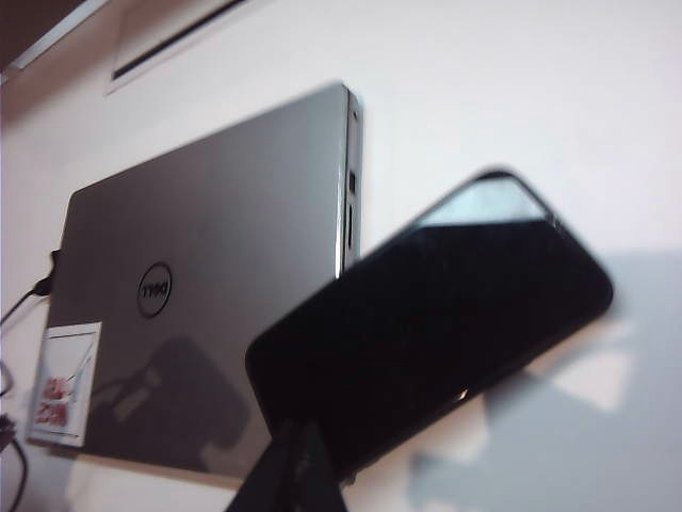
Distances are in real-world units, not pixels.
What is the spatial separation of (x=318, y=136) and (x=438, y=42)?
0.290 ft

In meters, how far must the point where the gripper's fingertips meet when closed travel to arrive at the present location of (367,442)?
0.121

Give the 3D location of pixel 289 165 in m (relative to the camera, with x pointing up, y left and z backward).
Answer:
(0.054, 0.035, -0.296)

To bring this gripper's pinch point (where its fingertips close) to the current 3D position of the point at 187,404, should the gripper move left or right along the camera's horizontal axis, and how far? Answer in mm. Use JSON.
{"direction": "left", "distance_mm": 88}

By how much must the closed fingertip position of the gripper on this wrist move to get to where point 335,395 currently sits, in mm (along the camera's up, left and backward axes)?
(-27, -3, -125)

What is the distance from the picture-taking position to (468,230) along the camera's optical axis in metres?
0.214

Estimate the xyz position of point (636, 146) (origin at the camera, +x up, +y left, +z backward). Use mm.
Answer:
(45, -121, -204)

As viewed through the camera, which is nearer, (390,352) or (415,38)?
(390,352)

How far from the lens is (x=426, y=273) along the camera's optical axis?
8.55 inches

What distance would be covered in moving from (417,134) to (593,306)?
0.447 ft

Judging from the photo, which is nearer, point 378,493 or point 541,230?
point 541,230

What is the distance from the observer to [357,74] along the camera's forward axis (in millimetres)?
315

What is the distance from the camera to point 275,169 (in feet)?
0.994

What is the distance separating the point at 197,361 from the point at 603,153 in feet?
0.807

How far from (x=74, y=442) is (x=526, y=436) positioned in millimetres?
322

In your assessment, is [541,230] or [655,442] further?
[541,230]

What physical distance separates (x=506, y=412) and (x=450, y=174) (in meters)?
0.119

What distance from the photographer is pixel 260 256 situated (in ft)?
0.950

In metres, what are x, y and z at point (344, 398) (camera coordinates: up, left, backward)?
(-0.065, 0.001, -0.218)

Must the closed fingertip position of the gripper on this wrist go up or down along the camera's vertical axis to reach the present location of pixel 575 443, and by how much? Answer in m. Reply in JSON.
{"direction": "down", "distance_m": 0.035}

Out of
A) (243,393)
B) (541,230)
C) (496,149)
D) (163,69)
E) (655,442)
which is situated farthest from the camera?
(163,69)

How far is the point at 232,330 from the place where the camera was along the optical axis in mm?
286

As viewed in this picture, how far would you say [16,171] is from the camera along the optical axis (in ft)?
2.101

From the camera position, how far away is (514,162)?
234 millimetres

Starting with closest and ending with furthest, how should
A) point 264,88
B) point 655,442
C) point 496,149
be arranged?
point 655,442 → point 496,149 → point 264,88

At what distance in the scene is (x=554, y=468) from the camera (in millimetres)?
187

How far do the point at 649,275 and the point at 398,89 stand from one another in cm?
17.2
